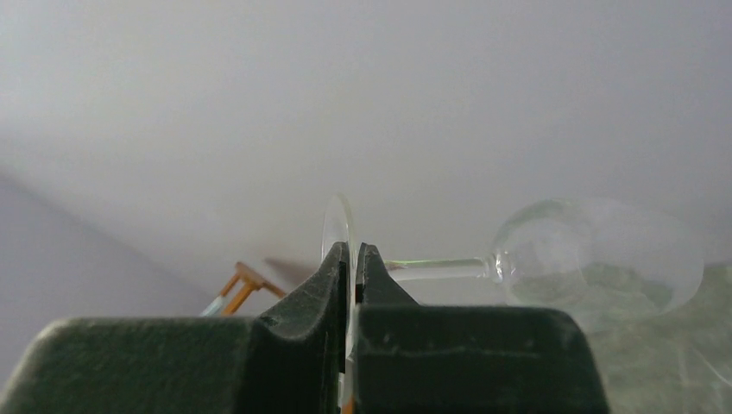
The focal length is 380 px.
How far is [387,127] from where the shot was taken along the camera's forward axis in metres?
0.437

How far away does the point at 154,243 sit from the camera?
2.620ft

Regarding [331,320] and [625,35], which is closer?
[331,320]

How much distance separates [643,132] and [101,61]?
24.90 inches

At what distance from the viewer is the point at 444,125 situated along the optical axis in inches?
16.38

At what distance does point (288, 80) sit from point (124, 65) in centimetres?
22.5

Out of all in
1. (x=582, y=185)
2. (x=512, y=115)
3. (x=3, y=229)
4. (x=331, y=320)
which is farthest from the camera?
(x=3, y=229)

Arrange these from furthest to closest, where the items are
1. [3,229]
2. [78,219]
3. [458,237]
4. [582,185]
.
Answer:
[78,219]
[3,229]
[458,237]
[582,185]

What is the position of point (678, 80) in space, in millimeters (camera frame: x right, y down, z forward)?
(266, -108, 322)

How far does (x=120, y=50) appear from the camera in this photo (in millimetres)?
454

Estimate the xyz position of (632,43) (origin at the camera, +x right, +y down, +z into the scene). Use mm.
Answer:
(217, -135, 310)

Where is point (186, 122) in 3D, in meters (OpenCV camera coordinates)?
(-0.259, -0.115, 0.516)

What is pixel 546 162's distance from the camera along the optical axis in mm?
418

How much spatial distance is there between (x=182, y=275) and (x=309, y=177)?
54.0 cm

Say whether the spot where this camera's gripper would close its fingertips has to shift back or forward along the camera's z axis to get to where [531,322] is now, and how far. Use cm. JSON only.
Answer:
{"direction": "back", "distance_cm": 11.5}

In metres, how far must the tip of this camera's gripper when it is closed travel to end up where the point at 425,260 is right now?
0.472

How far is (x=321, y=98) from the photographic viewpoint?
43.3 cm

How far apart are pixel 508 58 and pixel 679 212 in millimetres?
277

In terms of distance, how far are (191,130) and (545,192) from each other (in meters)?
0.480

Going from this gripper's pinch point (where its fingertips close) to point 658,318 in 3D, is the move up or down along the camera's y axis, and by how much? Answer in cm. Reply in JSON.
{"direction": "down", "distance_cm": 12.3}

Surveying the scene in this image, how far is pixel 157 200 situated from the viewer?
0.677 m

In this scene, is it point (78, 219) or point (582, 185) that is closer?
point (582, 185)

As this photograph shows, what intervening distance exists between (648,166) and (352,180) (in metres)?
0.343

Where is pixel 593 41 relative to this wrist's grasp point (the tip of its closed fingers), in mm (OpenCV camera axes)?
(194, -158, 167)

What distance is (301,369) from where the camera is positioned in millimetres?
46

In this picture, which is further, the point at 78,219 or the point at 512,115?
the point at 78,219

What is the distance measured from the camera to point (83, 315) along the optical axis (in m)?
0.740
